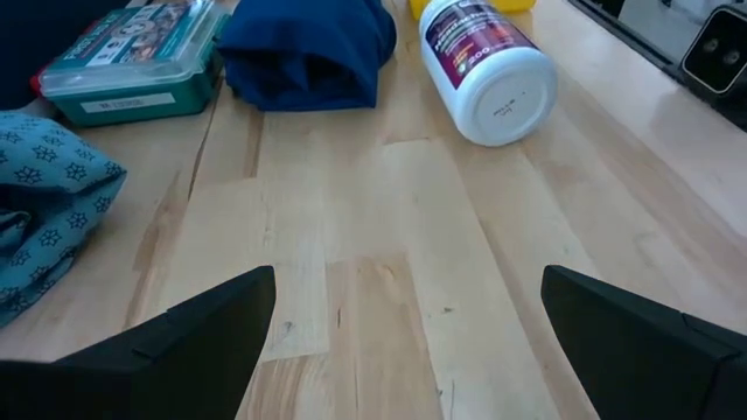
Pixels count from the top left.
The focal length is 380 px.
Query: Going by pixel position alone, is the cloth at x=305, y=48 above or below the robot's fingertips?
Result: above
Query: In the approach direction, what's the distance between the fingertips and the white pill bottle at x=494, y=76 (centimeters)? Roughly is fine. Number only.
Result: 13
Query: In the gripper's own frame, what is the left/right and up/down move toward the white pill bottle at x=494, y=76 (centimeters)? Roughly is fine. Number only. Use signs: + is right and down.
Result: 6, -6
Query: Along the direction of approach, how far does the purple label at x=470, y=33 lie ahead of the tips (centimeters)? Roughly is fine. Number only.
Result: 16
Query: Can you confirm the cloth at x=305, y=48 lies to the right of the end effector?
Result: no
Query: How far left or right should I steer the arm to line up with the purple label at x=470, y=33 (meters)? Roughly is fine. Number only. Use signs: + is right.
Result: 0.05
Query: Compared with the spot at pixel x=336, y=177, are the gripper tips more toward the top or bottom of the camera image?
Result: bottom
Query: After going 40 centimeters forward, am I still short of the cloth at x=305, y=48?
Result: no
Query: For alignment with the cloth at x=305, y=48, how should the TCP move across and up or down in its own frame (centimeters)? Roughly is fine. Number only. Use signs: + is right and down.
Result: -6, -7
